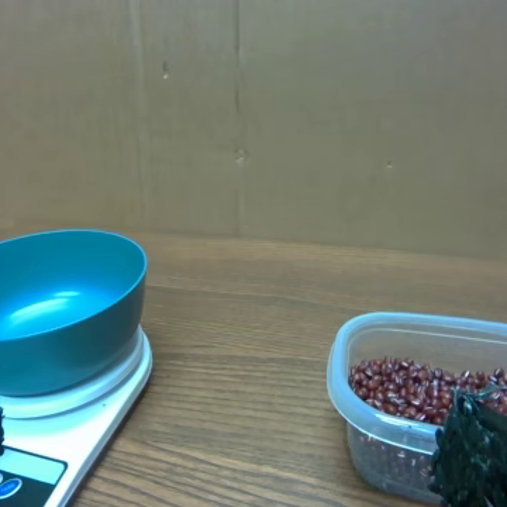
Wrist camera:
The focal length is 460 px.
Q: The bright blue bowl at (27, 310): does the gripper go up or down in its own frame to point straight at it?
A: down
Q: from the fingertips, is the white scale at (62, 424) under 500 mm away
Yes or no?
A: Yes
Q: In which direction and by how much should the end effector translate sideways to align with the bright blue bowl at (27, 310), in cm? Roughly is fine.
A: left 18
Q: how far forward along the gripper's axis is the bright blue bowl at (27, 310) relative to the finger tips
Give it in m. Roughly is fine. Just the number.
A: 0.27
